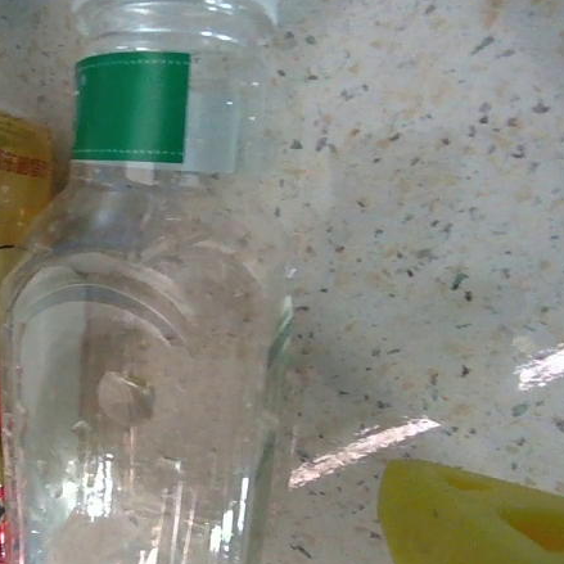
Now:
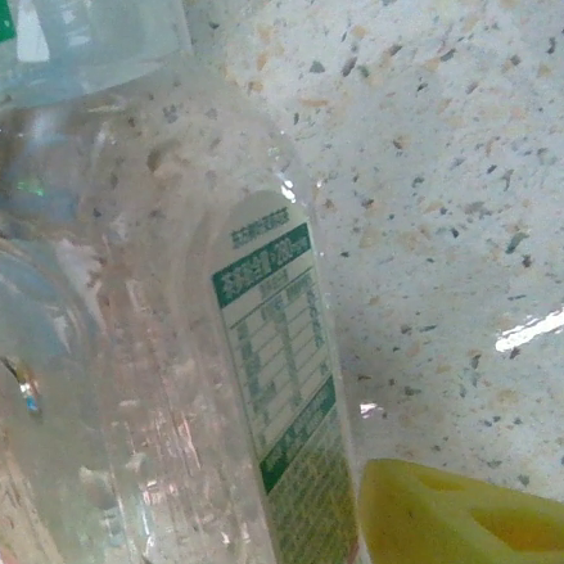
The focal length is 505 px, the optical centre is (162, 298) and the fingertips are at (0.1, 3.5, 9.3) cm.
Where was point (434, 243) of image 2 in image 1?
[395, 281]
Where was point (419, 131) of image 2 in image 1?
[377, 195]
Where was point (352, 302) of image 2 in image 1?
[331, 329]
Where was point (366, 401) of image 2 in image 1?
[346, 413]
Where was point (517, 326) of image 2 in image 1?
[465, 350]
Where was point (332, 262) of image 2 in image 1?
[315, 296]
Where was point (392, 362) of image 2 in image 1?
[366, 380]
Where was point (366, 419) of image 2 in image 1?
[346, 429]
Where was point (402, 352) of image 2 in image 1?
[373, 372]
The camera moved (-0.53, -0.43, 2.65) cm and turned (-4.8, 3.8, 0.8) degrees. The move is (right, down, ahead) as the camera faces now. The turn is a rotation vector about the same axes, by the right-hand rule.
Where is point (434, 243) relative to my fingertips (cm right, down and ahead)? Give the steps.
Match in image 1: (395, 281)
Lens distortion: small
With the camera's turn undone = (395, 281) rotated by (4.8, -3.8, -0.8) degrees = (356, 237)
Shift in x = 356 - 434 = -78 px
Pixels from centre = 356 - 162 = 194 px
Depth = (focal length * move right - pixels from centre * move ahead) / shift = (505 * (-0.53) - 194 * 2.65) / (-78) = (-267.65 - 514.1) / (-78) = -781.75 / (-78) = 10.0 cm
Right of the camera = (x - centre x) * depth / focal length = (434 - 162) * 10.0 / 505 = 5.4 cm
Down from the camera = (y - centre y) * depth / focal length = (243 - 298) * 10.0 / 505 = -1.1 cm
From the fingertips = (right, down, depth) - fingertips = (5.4, -1.1, 10.0) - (0.1, 3.5, 9.3) = (5.3, -4.6, 0.7) cm
Is that point where the fingertips would close? no
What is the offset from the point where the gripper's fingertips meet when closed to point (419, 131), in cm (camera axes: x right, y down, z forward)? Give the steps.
Match in image 1: (377, 195)
Lens distortion: small
With the camera's turn undone = (377, 195) rotated by (4.8, -3.8, -0.8) degrees = (341, 151)
Shift in x = 341 - 419 = -78 px
Pixels from centre = 341 - 162 = 179 px
Depth = (focal length * move right - pixels from centre * move ahead) / shift = (505 * (-0.53) - 179 * 2.65) / (-78) = (-267.65 - 474.35) / (-78) = -742 / (-78) = 9.5 cm
Right of the camera = (x - centre x) * depth / focal length = (419 - 162) * 9.5 / 505 = 4.8 cm
Down from the camera = (y - centre y) * depth / focal length = (131 - 298) * 9.5 / 505 = -3.1 cm
From the fingertips = (right, down, depth) - fingertips = (4.8, -3.1, 9.5) - (0.1, 3.5, 9.3) = (4.7, -6.6, 0.2) cm
Is that point where the fingertips would close? no
